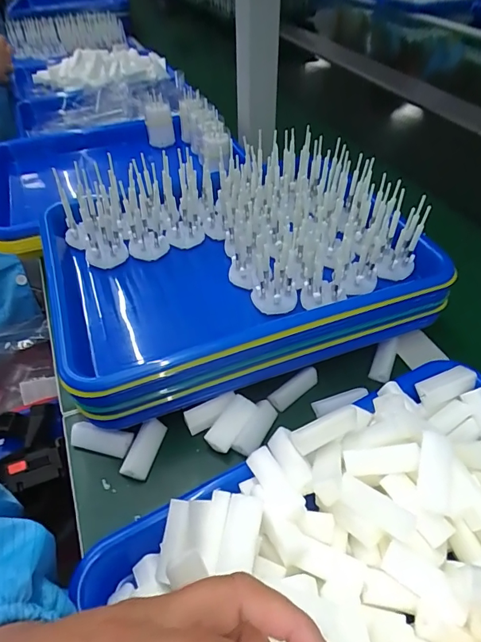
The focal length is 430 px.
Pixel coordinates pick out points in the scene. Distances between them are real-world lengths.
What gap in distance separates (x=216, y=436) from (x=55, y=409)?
0.478 metres

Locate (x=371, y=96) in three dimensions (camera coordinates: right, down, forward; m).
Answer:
(0.389, -0.665, 1.278)

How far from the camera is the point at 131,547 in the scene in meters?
0.268

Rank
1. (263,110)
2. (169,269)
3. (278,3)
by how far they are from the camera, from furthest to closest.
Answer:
(263,110), (278,3), (169,269)

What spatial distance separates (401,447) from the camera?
268 mm

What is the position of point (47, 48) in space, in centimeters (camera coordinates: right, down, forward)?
(-47.3, -66.6, 105.3)

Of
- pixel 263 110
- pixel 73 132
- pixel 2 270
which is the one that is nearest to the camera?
pixel 263 110

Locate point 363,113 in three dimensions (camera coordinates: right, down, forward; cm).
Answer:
(37.1, -62.8, 130.3)

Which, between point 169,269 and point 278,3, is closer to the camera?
point 169,269

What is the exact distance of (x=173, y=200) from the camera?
41.5 centimetres

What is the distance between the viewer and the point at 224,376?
33.0cm

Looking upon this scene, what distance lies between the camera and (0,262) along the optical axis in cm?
85.9

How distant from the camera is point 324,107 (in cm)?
120.0

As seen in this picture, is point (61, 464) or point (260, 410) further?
point (61, 464)

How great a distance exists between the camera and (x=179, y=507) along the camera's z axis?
0.881ft

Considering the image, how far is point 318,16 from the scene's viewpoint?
137.9 centimetres

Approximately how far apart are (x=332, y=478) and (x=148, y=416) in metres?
0.144

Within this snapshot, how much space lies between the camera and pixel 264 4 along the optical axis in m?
0.457

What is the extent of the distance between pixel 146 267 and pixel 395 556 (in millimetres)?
309

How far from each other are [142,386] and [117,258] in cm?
15.8

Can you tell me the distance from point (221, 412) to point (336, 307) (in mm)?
124

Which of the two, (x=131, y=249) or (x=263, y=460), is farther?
(x=131, y=249)

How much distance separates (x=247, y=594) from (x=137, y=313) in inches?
10.08
